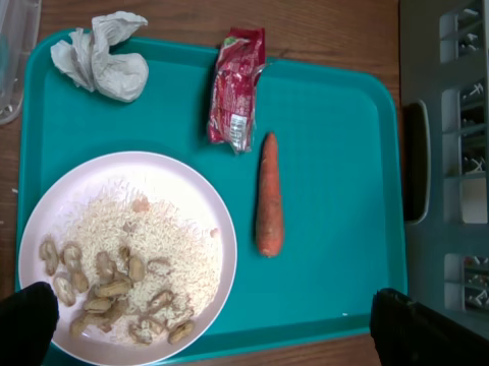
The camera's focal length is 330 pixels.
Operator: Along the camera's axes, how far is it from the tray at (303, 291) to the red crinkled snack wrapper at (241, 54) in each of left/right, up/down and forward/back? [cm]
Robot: 6.9 centimeters left, then 25.0 centimeters up, then 2.6 centimeters back
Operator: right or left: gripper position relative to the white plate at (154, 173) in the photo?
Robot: Right
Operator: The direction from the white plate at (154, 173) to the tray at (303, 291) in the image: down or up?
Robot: Down
